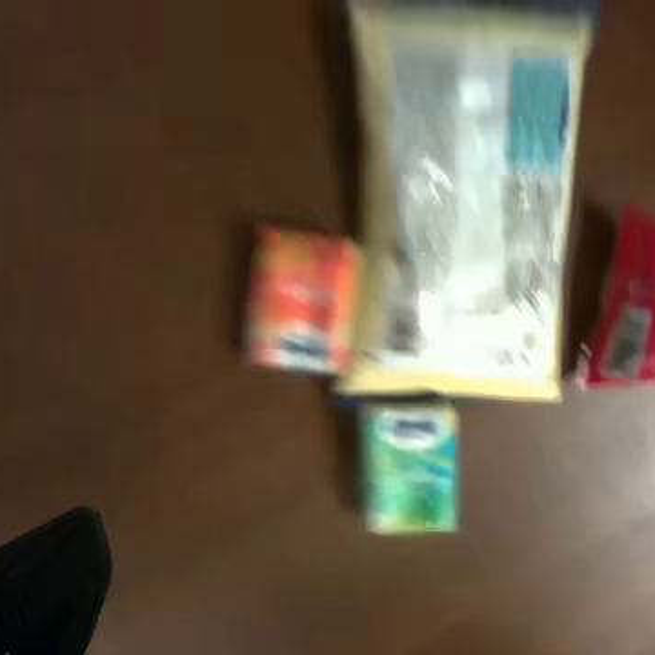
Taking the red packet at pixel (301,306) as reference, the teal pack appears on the right side in the photo.
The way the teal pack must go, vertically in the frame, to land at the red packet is up.
